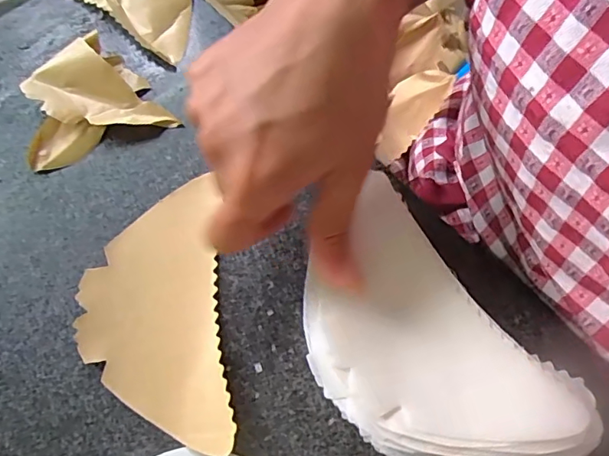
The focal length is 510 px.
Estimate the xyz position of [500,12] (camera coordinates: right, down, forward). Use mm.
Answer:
(77, -84, 199)

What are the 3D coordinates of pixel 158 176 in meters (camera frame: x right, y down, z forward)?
(-0.087, -0.031, 0.306)

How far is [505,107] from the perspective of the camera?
207 millimetres

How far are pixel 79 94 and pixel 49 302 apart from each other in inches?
5.31

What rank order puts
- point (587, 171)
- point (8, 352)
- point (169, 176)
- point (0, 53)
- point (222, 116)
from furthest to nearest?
point (0, 53) > point (169, 176) > point (8, 352) > point (222, 116) > point (587, 171)

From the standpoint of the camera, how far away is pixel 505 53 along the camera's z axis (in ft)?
0.658

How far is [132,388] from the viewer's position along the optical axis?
250 millimetres

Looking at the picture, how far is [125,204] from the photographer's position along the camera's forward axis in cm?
29.8

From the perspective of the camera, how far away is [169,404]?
0.245m

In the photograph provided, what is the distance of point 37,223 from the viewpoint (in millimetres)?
293

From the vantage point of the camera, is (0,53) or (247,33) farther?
(0,53)

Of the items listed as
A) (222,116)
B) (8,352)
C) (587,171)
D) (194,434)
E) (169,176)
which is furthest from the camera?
(169,176)

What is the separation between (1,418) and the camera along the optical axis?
0.247m

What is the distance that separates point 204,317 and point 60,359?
0.076m

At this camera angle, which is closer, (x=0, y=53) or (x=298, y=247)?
(x=298, y=247)

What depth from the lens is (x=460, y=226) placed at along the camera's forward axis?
34.6cm

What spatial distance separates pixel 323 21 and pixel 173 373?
0.580 feet

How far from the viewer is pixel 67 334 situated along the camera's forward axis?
10.45 inches

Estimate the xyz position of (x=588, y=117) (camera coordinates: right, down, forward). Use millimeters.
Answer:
(97, -38, 174)

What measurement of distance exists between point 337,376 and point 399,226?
82 mm

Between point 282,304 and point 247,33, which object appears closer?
point 247,33

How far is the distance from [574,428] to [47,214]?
0.292m

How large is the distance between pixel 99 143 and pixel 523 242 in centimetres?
25.1
